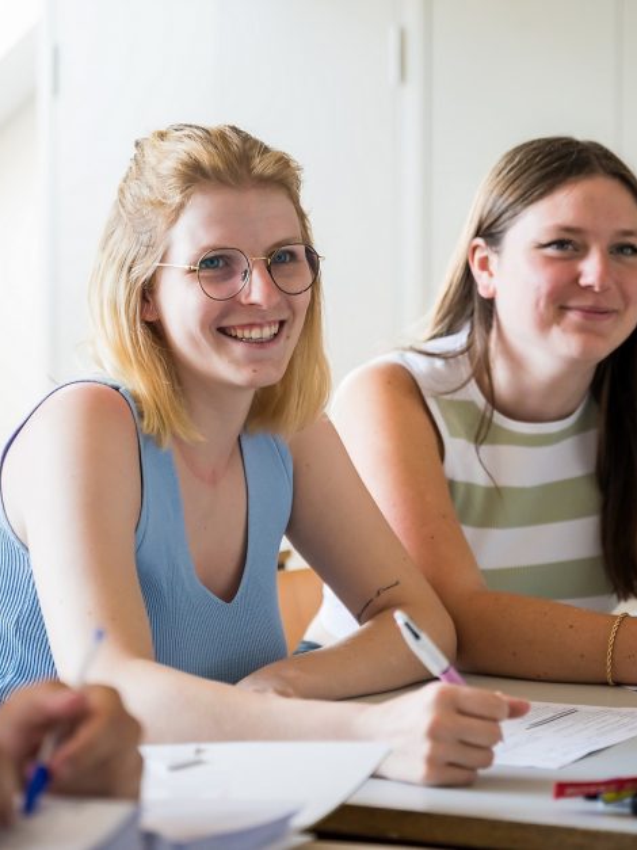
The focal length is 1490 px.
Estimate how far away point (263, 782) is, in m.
1.165
